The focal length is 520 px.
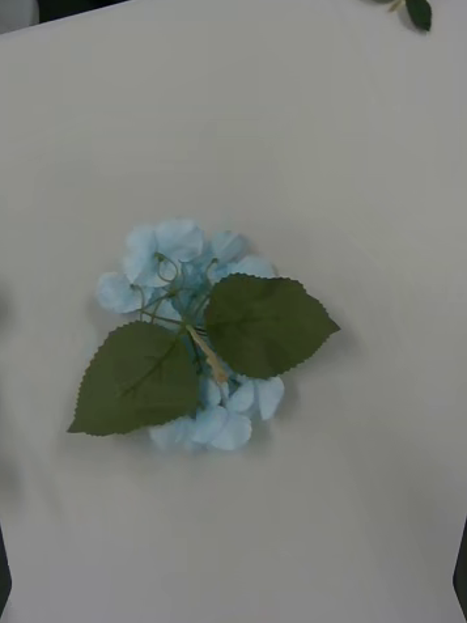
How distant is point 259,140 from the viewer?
0.492 meters

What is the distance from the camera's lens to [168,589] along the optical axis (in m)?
0.406

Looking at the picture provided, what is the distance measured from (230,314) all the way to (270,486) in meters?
0.143

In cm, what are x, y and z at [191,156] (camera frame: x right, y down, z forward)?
(-4.0, -15.0, 48.7)

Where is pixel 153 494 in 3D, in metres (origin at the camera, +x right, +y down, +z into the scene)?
(-0.064, 0.145, 0.421)

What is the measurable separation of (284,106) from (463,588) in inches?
18.70

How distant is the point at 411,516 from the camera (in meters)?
0.419

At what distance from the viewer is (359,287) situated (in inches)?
18.10

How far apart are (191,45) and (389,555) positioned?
508 mm

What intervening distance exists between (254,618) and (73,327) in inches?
10.67

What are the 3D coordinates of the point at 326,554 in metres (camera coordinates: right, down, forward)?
(0.072, 0.189, 0.413)

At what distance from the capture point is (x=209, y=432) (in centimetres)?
41.8

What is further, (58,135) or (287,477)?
(58,135)

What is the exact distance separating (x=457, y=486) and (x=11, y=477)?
0.360 meters

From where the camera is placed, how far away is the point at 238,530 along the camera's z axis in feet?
1.364

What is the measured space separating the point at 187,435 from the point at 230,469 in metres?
0.044

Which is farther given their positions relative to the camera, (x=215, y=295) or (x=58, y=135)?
(x=58, y=135)

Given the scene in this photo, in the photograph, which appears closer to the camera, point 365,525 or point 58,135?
point 365,525

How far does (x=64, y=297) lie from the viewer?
0.455 m

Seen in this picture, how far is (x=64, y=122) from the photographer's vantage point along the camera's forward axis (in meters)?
0.494

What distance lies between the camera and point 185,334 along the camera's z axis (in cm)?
40.9
